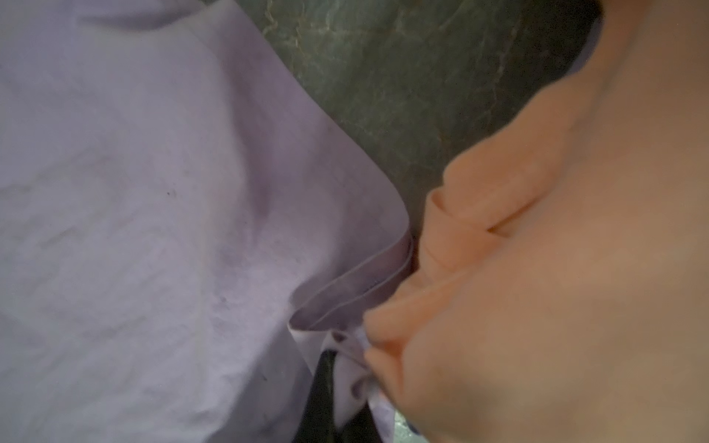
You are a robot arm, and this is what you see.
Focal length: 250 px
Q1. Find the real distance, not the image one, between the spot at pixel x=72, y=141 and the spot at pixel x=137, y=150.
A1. 5 centimetres

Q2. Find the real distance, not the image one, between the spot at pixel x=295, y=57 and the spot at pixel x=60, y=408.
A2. 28 centimetres

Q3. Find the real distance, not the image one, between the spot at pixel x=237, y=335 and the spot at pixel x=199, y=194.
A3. 8 centimetres

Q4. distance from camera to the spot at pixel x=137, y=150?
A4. 15 centimetres

